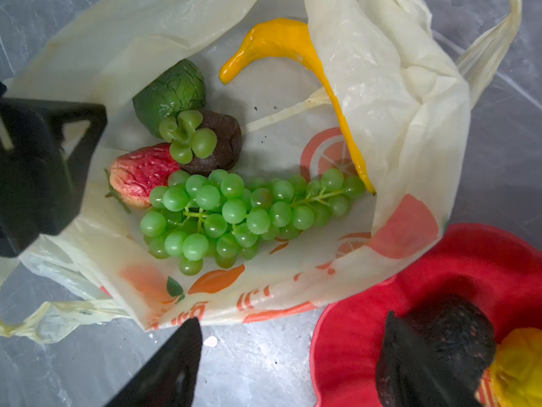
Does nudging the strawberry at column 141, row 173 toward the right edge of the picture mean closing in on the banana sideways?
Yes.
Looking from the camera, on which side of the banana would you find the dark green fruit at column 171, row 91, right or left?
Left.
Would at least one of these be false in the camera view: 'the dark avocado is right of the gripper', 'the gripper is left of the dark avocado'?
No.
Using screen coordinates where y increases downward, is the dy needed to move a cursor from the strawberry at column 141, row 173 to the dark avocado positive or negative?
Positive.
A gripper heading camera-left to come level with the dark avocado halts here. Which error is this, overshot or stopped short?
Overshot.
